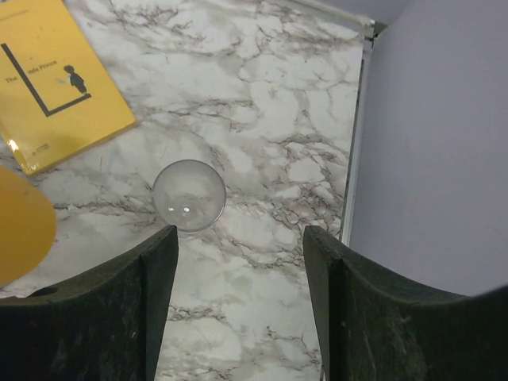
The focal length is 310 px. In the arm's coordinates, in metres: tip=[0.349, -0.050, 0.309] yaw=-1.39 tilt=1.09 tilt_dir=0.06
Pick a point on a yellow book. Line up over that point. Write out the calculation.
Yellow book: pixel (62, 105)
Going straight down, the gripper lands at: (199, 245)
Error right in the picture ≈ -0.181 m
Error up in the picture ≈ 0.176 m
Picture right, in the arm's axes = (cos(yaw), sin(yaw)) = (cos(-1.39), sin(-1.39)) = (0.180, -0.984)
Picture up, in the arm's axes = (-sin(yaw), cos(yaw)) = (0.984, 0.180)
Move = error right · picture right + error up · picture up = -0.181 · (0.180, -0.984) + 0.176 · (0.984, 0.180) = (0.141, 0.210) m
Target = tip + move = (0.349, -0.050) + (0.141, 0.210) = (0.490, 0.160) m
Distance to move = √(0.141² + 0.210²) = 0.253 m
Lined up before the move (within 0.02 m)? 0.253 ≥ 0.02, so no
